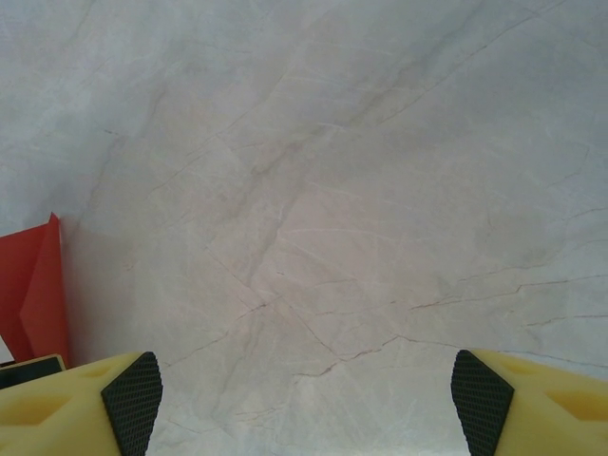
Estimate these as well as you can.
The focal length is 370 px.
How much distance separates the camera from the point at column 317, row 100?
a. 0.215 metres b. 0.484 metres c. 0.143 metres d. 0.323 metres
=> a. 0.215 metres
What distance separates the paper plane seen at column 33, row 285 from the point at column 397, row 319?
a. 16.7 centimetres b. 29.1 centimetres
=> b. 29.1 centimetres
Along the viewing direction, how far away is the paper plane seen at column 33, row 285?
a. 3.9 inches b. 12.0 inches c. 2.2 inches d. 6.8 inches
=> b. 12.0 inches
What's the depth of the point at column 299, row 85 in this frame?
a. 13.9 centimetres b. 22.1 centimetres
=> b. 22.1 centimetres
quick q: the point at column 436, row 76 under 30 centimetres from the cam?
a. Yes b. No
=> a. Yes
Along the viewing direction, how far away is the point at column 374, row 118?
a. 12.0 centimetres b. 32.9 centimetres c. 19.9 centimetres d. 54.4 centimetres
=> c. 19.9 centimetres
